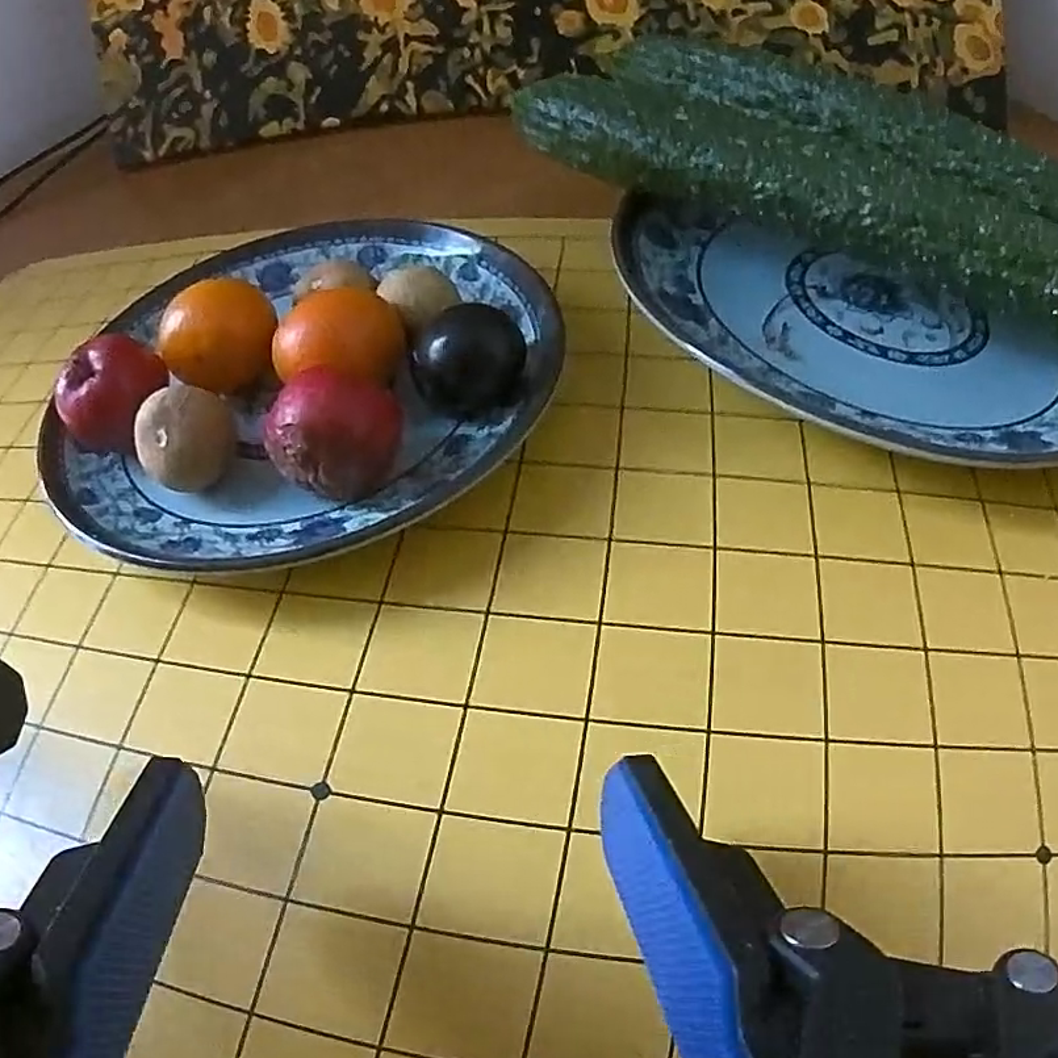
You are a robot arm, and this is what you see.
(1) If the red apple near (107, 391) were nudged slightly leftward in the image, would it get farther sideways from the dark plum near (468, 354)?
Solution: yes
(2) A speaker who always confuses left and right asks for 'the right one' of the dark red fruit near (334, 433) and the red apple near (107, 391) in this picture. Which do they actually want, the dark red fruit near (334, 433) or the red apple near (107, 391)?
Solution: the red apple
